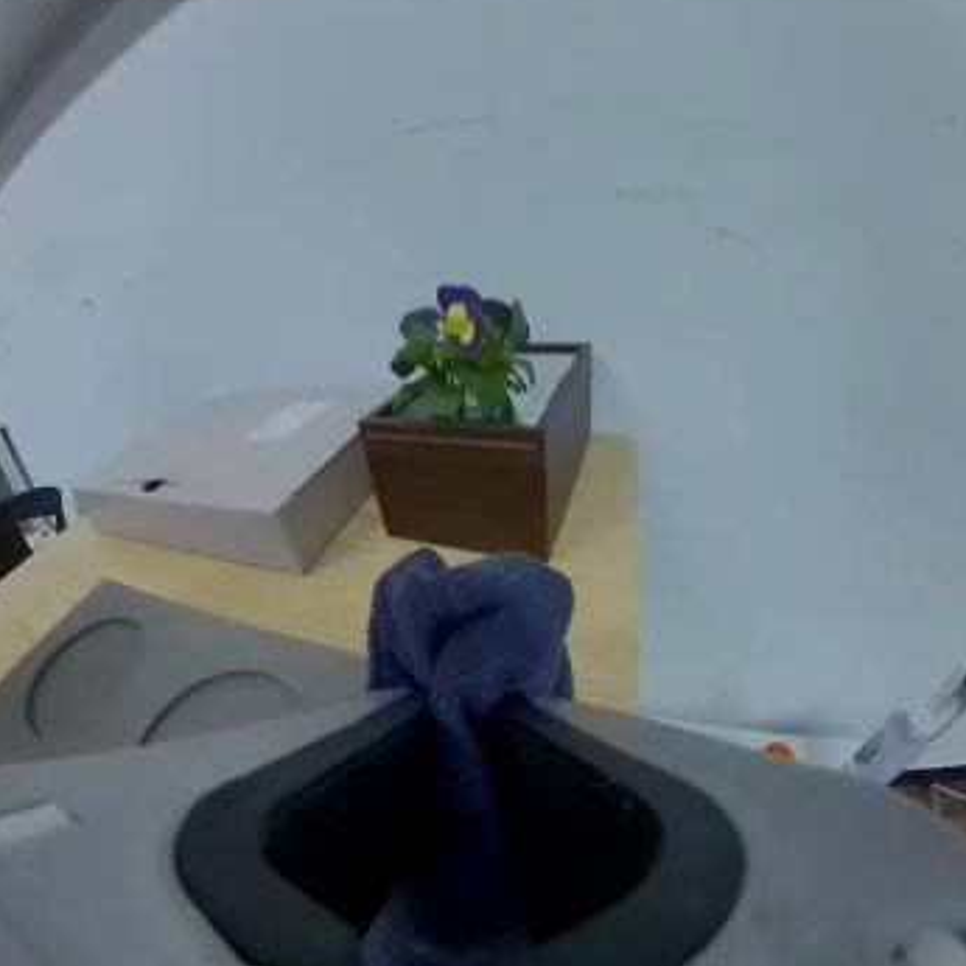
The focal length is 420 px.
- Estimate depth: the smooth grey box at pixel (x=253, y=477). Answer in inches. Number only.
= 11.9
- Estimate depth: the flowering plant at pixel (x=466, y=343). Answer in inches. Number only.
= 9.5
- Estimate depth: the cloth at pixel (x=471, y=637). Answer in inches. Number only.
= 4.0
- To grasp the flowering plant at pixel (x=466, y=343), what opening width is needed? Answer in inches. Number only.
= 3.3
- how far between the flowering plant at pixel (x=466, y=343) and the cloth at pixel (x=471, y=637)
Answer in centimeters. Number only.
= 18.6
